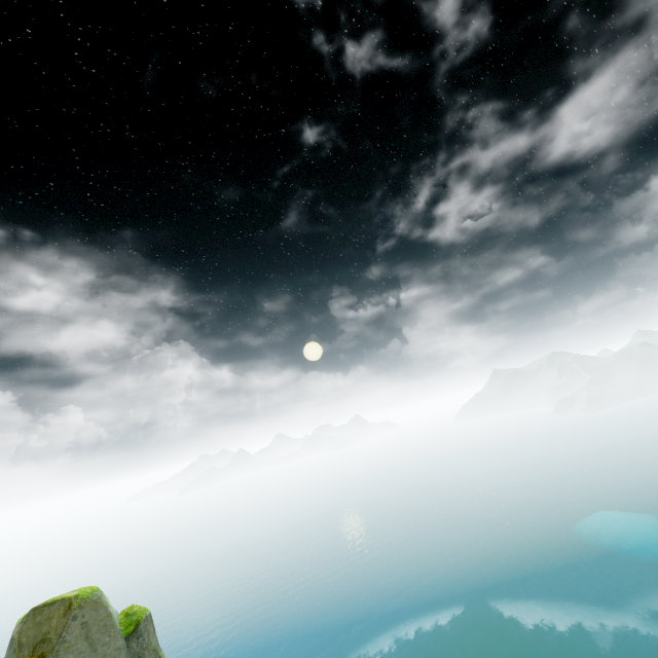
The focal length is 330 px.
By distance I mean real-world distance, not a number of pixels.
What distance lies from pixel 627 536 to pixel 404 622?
50.2m

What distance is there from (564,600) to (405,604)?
3152 centimetres

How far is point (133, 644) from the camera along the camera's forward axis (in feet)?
32.9

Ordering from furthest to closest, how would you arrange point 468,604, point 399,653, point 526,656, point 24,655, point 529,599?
point 468,604 > point 529,599 > point 399,653 > point 526,656 > point 24,655

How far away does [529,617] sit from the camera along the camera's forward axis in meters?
63.8

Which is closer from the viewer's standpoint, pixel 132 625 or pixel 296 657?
pixel 132 625

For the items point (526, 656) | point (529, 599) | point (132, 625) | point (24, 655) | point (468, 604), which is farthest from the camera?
point (468, 604)

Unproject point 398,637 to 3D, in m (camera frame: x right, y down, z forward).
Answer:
(13.71, 61.04, 65.00)

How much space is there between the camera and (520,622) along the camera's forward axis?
6362 centimetres

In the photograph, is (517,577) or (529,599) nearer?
(529,599)

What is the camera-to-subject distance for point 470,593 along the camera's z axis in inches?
3091

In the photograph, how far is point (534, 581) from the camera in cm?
7288

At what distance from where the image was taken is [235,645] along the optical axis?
256 feet

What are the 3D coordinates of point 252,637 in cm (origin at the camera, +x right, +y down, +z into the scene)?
(-1836, 7407, 7888)

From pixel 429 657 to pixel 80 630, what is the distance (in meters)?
77.2

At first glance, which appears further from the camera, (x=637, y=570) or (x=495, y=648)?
(x=637, y=570)

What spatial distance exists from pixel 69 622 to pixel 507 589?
94909 mm

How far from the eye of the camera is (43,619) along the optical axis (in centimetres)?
905

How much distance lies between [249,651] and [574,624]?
6799 centimetres

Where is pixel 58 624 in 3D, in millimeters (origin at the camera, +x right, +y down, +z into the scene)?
(-7405, 8079, 8992)

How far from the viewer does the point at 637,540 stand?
6694cm

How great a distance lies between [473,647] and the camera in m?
58.4

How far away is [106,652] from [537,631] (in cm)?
8128
